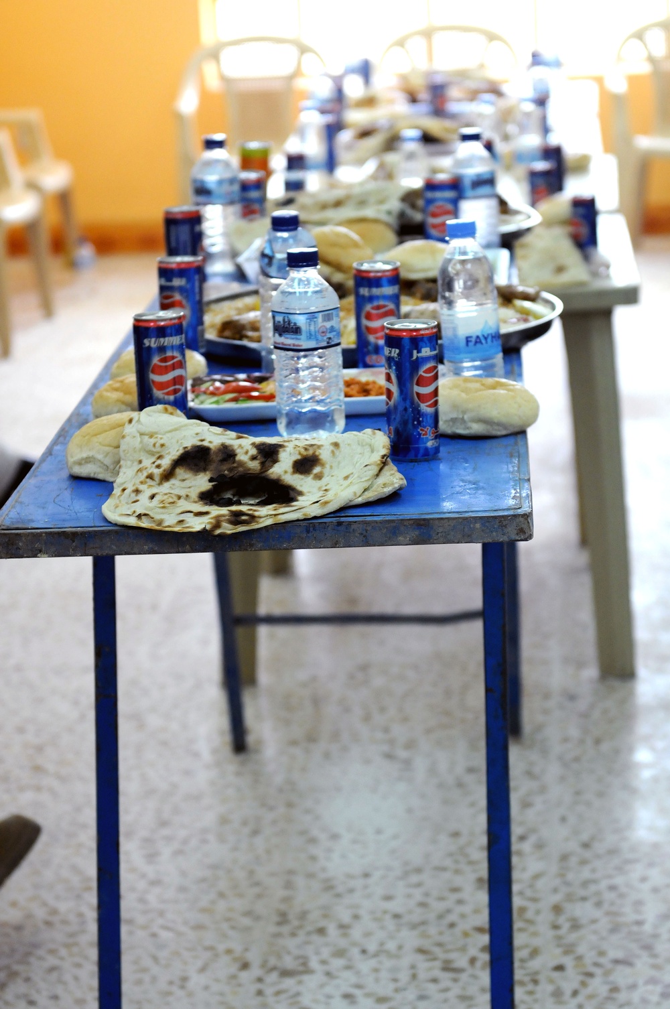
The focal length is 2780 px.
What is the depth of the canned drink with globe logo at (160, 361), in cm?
281.4
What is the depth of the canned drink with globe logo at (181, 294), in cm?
307.6
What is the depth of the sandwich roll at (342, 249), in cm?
321.7
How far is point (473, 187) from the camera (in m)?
3.46
